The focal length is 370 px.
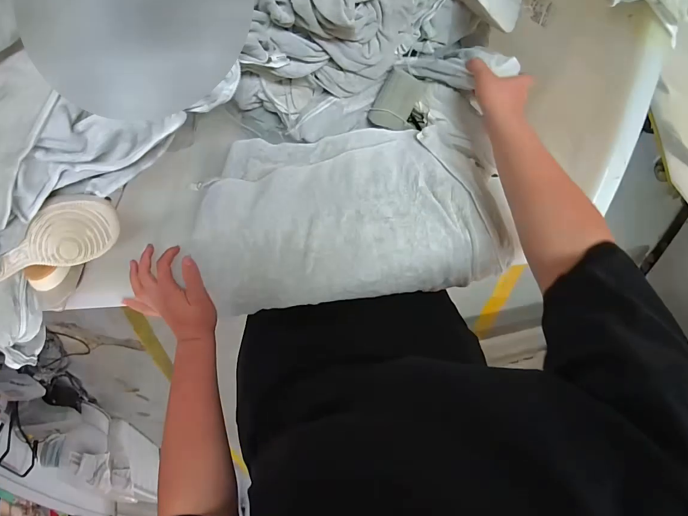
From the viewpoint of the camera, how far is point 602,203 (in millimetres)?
451

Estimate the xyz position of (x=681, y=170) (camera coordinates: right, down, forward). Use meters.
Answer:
(1.307, -0.321, 0.961)

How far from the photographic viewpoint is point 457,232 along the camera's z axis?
0.492 meters

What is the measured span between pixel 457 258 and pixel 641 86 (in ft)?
1.147

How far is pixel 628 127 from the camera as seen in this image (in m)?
0.360

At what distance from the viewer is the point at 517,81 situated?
19.05 inches

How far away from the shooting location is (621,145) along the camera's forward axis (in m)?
0.382

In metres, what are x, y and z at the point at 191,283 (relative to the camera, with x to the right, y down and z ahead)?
(-0.204, 0.036, 0.467)

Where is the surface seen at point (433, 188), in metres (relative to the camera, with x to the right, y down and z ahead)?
(0.132, -0.103, 0.532)

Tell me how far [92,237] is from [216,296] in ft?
0.636

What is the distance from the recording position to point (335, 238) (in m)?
0.492

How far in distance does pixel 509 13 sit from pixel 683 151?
996 millimetres

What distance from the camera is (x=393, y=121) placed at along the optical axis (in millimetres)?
661

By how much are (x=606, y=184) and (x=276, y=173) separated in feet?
1.640

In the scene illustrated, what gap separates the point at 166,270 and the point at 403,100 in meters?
0.495

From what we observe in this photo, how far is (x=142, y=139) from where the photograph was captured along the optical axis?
1.254ft

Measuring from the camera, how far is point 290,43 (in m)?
0.462

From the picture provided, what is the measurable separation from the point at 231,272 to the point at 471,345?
1.189ft
